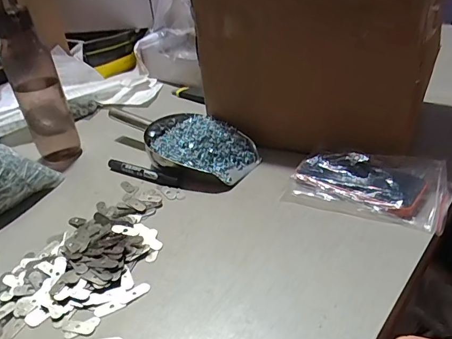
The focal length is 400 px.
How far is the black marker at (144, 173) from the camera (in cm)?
60.2
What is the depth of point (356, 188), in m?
0.508
